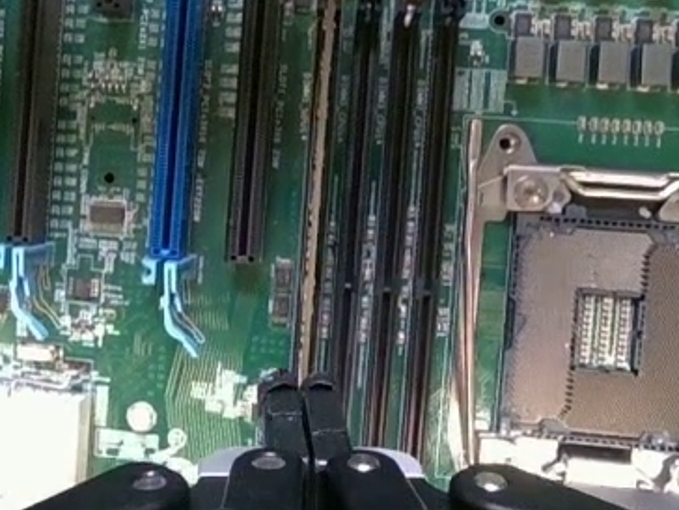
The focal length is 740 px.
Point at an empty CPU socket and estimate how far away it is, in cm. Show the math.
Position in the image: (616, 331)
Endpoints: (596, 435), (616, 223)
Size in pixels = sqrt((616 - 596)^2 + (435 - 223)^2) = 213 px
Real size: about 5.6 cm
Depth = focal length * real size / size in pixels = 740 * 5.6 / 213 = 19.5 cm
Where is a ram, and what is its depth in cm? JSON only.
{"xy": [316, 170], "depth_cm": 19.8}
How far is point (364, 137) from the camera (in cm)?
19.7
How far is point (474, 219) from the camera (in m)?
0.195
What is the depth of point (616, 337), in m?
0.191
